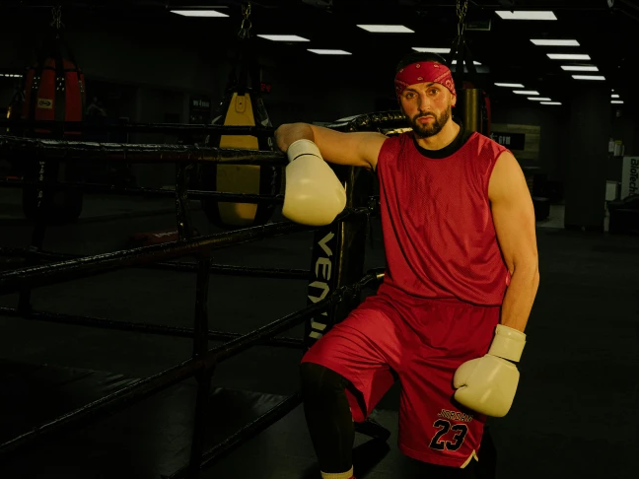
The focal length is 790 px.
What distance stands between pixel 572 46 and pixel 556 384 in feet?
26.0

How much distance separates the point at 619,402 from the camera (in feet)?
12.4

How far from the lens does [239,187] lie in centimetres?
600

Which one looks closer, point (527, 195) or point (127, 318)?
point (527, 195)

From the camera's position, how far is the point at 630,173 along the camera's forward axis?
16344mm

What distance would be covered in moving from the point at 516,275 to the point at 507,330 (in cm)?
15

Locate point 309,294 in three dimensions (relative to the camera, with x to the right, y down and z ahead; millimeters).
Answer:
(-37, 198, 2858)

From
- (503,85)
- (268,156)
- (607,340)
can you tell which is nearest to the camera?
(268,156)

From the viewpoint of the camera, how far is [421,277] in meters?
1.99

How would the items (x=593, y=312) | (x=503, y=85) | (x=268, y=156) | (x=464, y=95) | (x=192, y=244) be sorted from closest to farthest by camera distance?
1. (x=192, y=244)
2. (x=268, y=156)
3. (x=464, y=95)
4. (x=593, y=312)
5. (x=503, y=85)

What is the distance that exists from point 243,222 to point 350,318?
428 centimetres

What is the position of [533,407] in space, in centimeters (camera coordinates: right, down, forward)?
(98, 77, 360)

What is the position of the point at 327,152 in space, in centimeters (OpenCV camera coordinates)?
(2, -25, 224)

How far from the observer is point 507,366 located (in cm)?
181

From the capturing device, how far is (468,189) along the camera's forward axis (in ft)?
6.36

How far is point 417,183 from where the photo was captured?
2.01m

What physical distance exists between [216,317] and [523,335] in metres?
3.96

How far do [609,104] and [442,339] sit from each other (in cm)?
1319

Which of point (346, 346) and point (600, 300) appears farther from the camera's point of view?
point (600, 300)

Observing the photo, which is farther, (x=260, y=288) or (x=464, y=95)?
(x=260, y=288)

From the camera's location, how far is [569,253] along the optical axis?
10.4m

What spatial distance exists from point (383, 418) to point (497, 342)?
3.64ft

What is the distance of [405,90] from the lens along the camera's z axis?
1.99 meters
